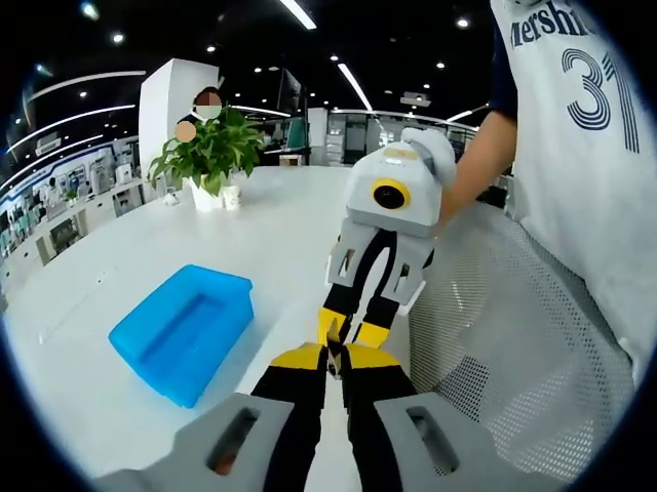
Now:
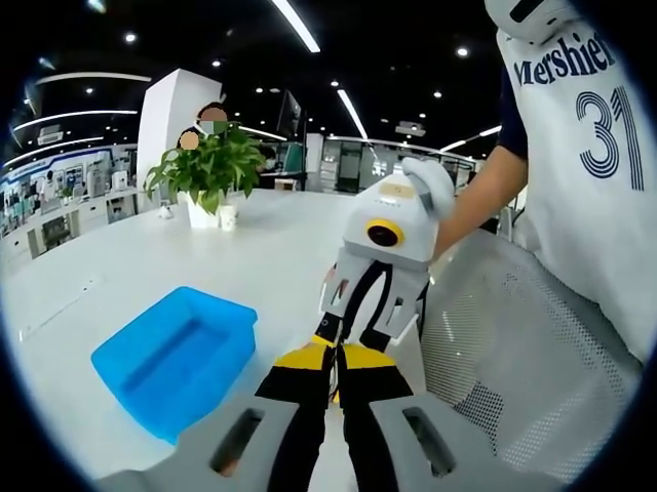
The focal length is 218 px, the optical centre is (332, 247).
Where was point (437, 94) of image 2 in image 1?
[440, 65]
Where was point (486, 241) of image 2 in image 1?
[481, 213]
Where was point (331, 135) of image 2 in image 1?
[335, 109]
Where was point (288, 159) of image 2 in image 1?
[291, 135]
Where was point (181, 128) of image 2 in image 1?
[178, 117]
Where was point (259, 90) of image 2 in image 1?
[257, 70]
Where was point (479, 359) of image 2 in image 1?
[468, 330]
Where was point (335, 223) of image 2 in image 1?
[337, 196]
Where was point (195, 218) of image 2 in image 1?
[200, 201]
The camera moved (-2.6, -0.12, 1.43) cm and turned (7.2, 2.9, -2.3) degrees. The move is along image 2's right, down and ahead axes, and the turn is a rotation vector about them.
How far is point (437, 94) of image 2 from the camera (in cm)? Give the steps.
Match in image 1: (440, 65)
Lens distortion: too large to triangulate
Depth ~ 285.8 cm
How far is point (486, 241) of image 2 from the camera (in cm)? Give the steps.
Match in image 1: (481, 213)
Lens distortion: too large to triangulate
Depth ~ 24.9 cm
